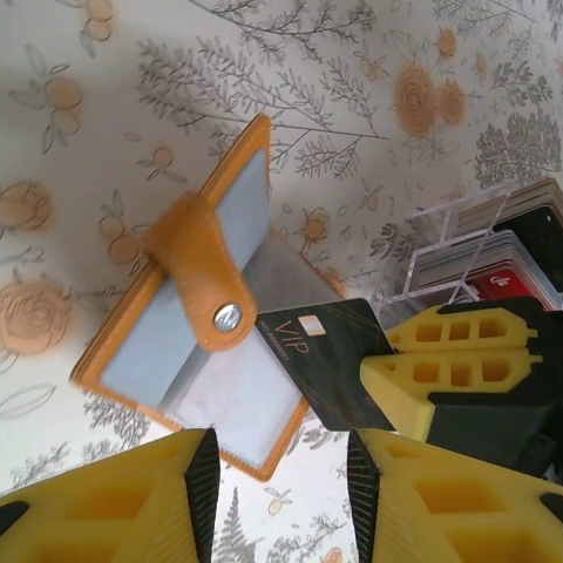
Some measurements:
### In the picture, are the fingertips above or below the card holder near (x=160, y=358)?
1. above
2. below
2

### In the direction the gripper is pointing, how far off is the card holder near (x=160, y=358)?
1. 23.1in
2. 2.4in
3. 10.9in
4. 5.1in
2

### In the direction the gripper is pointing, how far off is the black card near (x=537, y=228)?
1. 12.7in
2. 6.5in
2

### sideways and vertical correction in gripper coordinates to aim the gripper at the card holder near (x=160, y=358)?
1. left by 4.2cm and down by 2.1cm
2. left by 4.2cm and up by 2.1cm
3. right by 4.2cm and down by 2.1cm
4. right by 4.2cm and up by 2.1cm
1

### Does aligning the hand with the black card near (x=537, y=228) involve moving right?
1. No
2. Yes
2

